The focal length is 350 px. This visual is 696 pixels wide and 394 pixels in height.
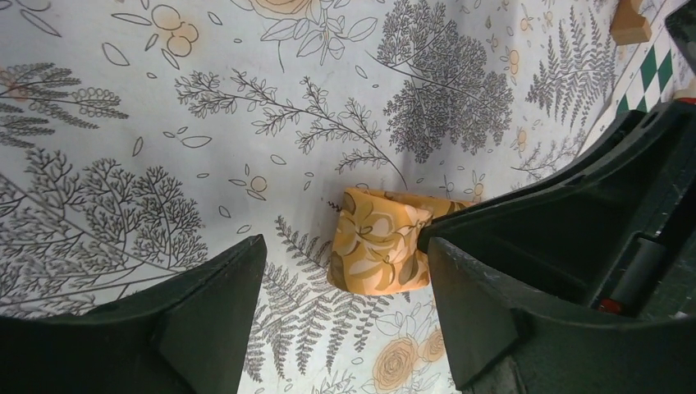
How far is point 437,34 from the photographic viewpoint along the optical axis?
0.667 ft

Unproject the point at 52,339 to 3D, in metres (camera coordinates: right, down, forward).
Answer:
(-0.039, 0.018, 0.046)

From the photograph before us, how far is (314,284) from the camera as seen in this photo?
18.8cm

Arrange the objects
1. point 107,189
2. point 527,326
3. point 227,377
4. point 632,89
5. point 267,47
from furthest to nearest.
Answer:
point 632,89
point 267,47
point 107,189
point 227,377
point 527,326

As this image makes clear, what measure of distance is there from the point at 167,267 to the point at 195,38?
0.300 ft

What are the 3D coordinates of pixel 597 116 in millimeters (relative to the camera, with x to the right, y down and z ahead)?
(240, -82, 338)

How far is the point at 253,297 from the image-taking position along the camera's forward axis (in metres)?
0.13

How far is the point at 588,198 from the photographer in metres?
0.15

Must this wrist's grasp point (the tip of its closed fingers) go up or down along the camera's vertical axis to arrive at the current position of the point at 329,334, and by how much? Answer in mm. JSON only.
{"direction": "down", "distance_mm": 57}

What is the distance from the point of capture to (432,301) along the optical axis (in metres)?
0.25

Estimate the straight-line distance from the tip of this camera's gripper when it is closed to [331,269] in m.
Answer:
0.03

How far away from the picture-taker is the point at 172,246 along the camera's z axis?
0.472 ft

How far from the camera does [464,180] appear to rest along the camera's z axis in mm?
242

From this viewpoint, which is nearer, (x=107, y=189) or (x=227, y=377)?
(x=227, y=377)

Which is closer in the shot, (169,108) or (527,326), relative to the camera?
(527,326)

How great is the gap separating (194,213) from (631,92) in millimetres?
445

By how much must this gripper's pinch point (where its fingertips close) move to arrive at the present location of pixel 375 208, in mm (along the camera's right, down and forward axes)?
(14, -15, 11)

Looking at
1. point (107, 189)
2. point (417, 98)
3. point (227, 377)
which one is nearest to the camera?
point (227, 377)

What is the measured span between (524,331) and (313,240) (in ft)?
0.41

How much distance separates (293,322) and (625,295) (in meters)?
0.15

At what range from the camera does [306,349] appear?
193 millimetres

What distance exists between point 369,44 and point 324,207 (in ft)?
0.28

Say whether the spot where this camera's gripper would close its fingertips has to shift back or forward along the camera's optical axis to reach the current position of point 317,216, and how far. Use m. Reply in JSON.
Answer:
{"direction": "forward", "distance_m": 0.031}

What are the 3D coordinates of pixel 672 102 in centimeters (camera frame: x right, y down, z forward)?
(11.8, -3.6, 12.8)

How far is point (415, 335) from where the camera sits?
0.804 ft

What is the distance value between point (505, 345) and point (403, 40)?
6.43 inches

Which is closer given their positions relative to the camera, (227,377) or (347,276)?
(227,377)
